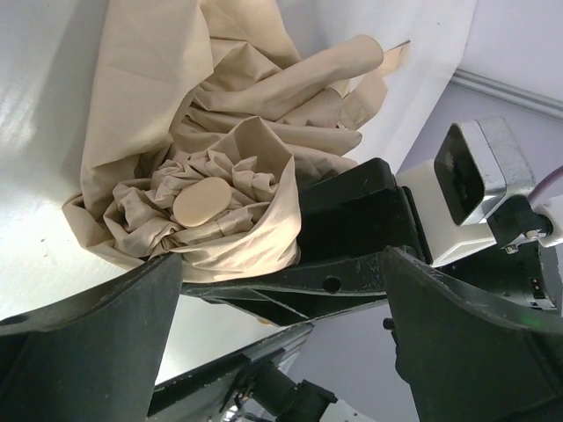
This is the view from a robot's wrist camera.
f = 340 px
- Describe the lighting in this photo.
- The lighting is soft and fairly dim, with a gentle sheen on the pale surface at the left.
- Camera-to-tabletop at (35, 132) range?
- Depth: 123 mm.
- Quick one: how much further out is point (299, 114) than point (53, 56)?
- About 87 mm.
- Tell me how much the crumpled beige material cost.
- The photo can't show what the beige material cost, so I can't tell.
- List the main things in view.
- In view are crumpled beige material with a small round tan piece on it, a pale smooth surface, black gripper parts, and a silver-and-black device on a white mount.
